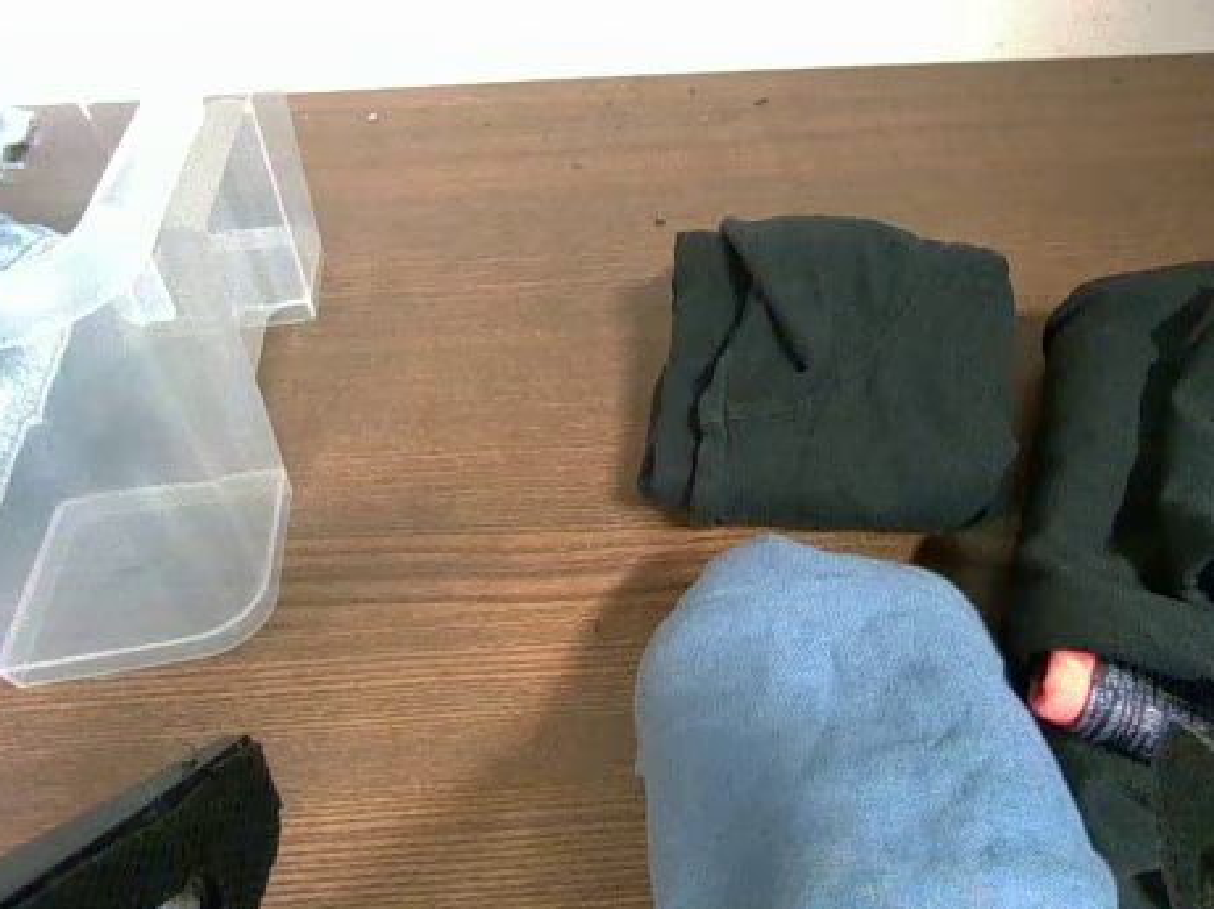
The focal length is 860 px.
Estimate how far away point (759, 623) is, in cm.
19.3
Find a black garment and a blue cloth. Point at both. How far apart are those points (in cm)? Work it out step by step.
Black garment: at (830, 399), depth ≈ 27.7 cm
Blue cloth: at (865, 818), depth ≈ 15.4 cm
Gap across the image ≈ 8.7 cm
Depth gap = 27.7 − 15.4 = 12.3 cm
Distance = √(gap across the image² + depth gap²) = √(8.7² + 12.3²) = 15.1 cm
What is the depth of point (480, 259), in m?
0.42
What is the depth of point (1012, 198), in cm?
45.0
